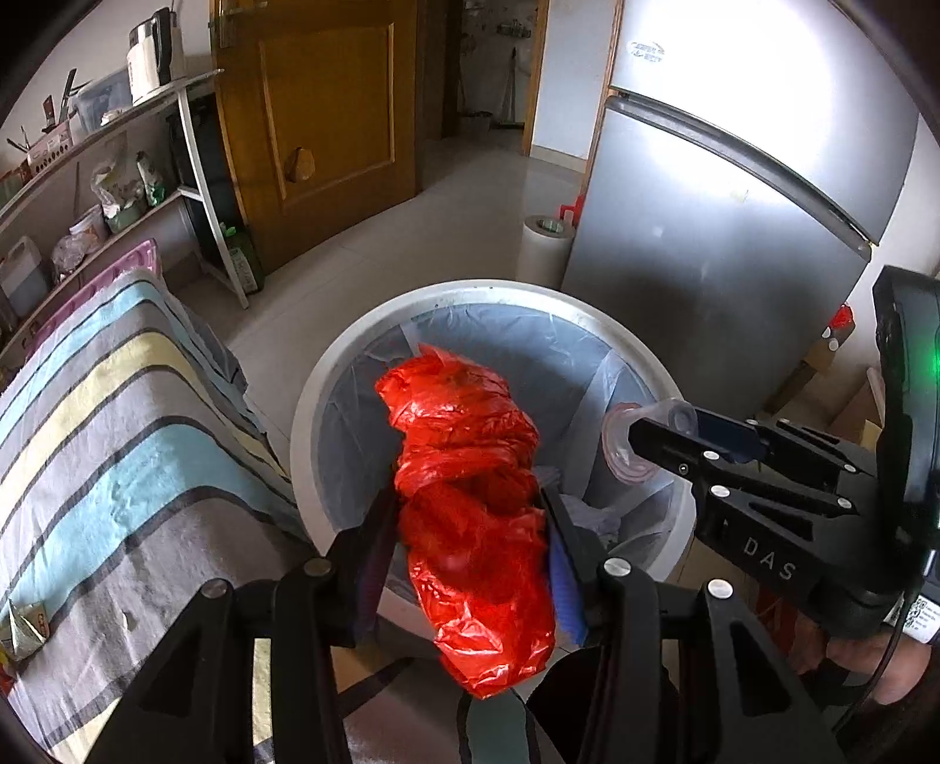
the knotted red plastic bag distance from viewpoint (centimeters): 9
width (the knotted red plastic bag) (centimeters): 4
